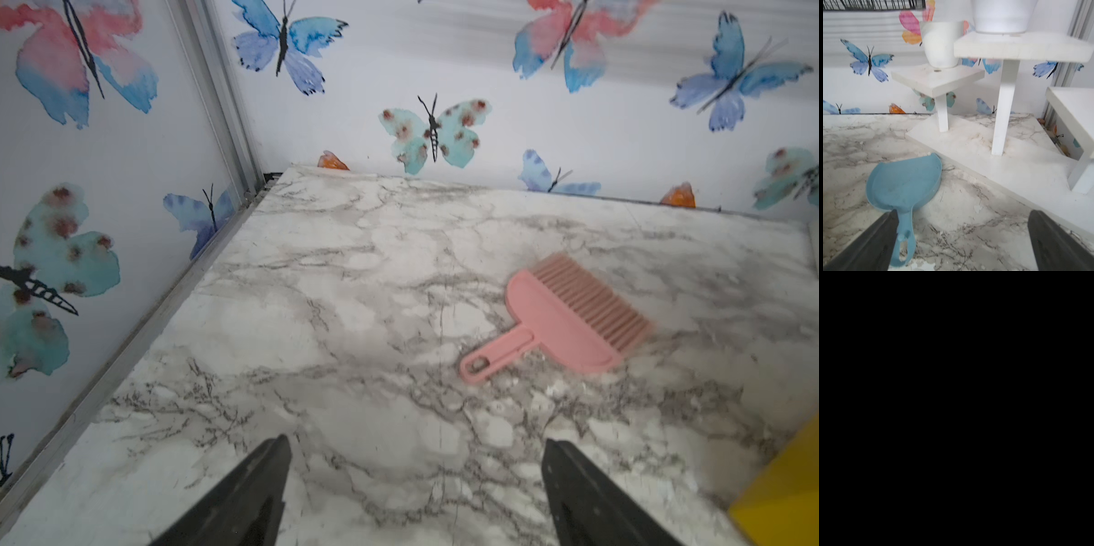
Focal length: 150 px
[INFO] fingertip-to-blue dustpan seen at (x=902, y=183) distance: 0.239 m
